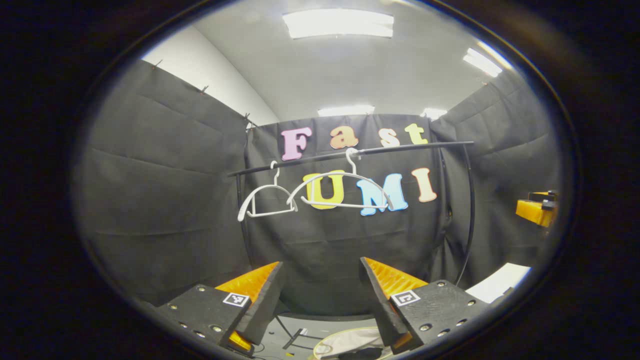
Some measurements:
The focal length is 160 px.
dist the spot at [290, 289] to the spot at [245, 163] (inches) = 47.8
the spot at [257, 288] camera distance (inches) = 3.7
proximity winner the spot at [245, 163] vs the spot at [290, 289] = spot at [290, 289]
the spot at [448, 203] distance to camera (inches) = 34.6
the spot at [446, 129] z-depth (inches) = 40.6
